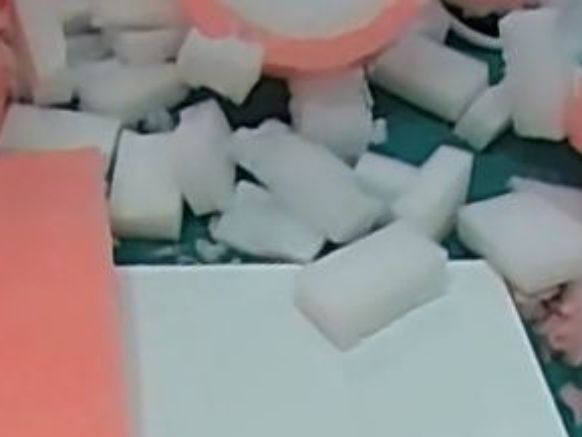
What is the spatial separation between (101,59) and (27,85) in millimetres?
41

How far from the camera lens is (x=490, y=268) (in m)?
0.468

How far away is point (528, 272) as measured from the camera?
0.464 metres

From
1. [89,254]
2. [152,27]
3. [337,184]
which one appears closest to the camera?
[89,254]

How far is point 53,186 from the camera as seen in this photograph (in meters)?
0.437

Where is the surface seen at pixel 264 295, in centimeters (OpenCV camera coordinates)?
(-0.9, 2.6, 43.7)

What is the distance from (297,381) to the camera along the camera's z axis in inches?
16.10

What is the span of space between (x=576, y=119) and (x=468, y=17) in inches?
4.00

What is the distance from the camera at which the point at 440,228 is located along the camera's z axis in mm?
464

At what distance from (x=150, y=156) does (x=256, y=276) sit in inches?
2.73

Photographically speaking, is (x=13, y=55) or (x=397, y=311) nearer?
(x=397, y=311)

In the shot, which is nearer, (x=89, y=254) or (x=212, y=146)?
(x=89, y=254)

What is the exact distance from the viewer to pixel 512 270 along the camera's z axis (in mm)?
467

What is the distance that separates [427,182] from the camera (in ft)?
1.544

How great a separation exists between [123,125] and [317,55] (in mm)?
81

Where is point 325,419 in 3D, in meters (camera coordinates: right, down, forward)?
(0.011, 0.063, 0.401)

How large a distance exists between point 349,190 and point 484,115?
0.095 m

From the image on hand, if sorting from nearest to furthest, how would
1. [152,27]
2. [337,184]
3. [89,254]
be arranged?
[89,254], [337,184], [152,27]

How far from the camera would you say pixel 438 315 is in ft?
1.460

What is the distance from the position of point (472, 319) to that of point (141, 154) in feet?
0.456

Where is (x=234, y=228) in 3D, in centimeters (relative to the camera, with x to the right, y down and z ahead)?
(-2.1, 0.4, 46.2)

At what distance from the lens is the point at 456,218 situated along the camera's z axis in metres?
0.475

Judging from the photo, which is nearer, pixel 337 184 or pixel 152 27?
pixel 337 184
